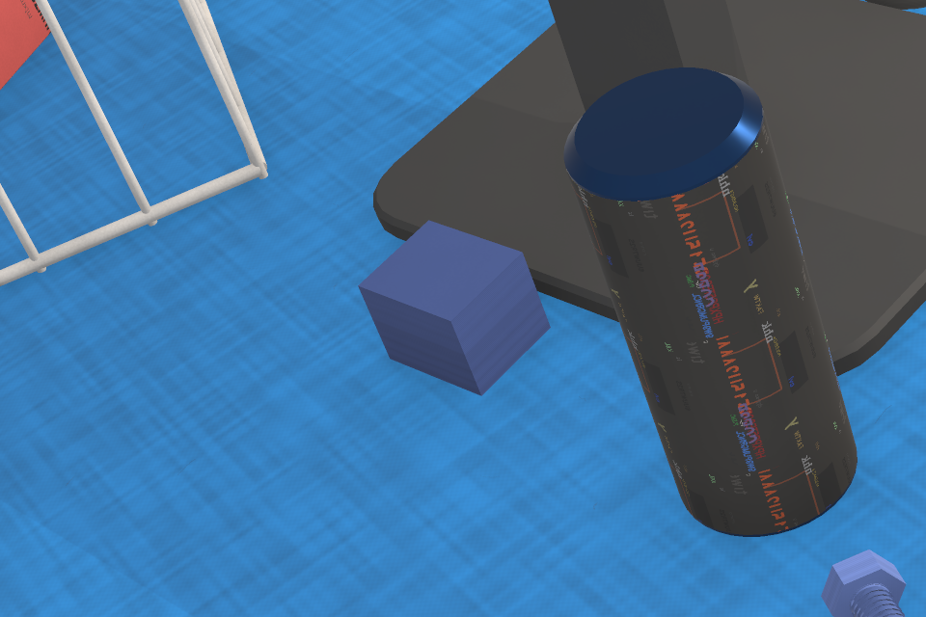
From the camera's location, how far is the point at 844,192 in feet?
2.419

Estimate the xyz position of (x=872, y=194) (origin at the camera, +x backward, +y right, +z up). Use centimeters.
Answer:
(-73.2, 13.3, 3.7)

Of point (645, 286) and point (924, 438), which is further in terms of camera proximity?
point (924, 438)

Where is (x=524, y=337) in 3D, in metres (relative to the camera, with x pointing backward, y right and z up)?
(-0.739, 0.020, -0.010)

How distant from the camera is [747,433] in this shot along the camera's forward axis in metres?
0.616

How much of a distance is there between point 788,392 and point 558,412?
0.388 feet

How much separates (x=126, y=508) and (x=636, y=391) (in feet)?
0.567

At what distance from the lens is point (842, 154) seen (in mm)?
752

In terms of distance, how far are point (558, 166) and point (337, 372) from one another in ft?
0.361

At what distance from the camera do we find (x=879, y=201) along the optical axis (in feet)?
2.389

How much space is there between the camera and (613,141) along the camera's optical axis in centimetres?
58.1

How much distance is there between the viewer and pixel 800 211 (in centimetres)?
73.7

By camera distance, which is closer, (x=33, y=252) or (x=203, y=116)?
(x=33, y=252)

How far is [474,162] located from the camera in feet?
2.671

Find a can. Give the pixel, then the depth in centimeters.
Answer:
(714,298), 58.6 centimeters

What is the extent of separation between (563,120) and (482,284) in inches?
4.64

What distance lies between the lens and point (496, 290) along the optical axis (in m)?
0.723

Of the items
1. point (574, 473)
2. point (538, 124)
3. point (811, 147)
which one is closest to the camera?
point (574, 473)
